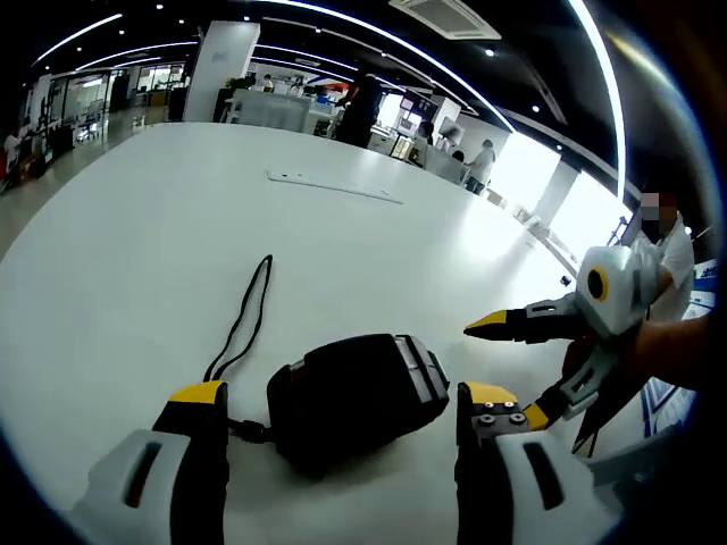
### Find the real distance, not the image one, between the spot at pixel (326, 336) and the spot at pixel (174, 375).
12.0cm

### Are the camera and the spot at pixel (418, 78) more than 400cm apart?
yes

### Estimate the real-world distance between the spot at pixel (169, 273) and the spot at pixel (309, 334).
13.7cm

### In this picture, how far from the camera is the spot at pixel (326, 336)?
18.6cm

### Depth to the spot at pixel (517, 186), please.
456.5cm

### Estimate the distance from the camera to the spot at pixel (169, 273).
16.6cm

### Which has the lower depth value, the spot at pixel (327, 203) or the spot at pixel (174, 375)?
the spot at pixel (174, 375)

